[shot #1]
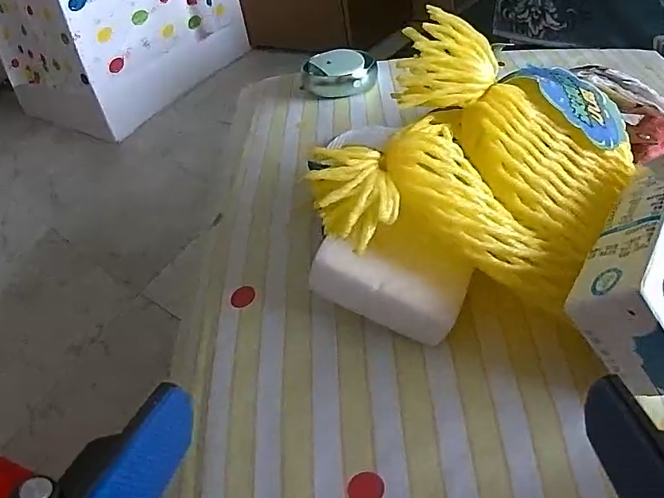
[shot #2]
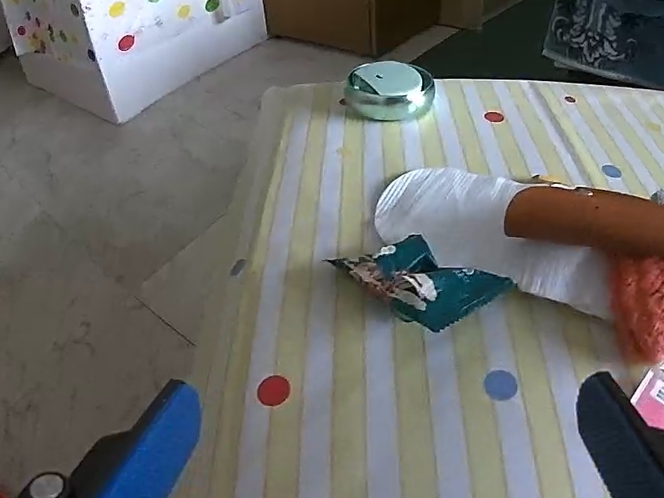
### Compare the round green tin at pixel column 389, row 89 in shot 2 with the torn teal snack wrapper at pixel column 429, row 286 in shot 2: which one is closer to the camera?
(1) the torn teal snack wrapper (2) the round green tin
1

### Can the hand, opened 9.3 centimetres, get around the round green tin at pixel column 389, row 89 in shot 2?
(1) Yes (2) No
1

